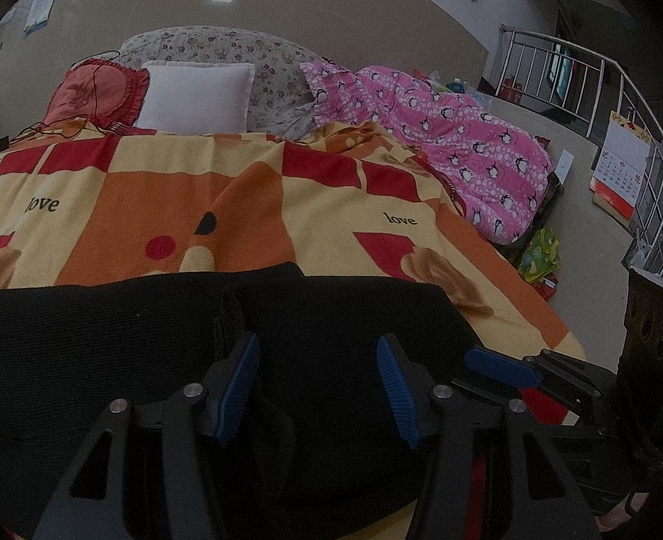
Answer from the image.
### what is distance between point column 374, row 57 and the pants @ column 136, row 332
About 1.654 m

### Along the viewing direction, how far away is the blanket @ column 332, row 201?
About 0.335 m

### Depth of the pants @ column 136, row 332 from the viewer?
About 0.101 m

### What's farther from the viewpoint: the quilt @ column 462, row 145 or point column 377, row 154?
The quilt @ column 462, row 145

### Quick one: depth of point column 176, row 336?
About 0.111 m

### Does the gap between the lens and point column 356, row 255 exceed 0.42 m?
No

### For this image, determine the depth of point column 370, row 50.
About 1.114 m

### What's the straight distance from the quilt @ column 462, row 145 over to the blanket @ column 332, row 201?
About 0.776 m

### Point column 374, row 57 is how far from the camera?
About 1.157 m

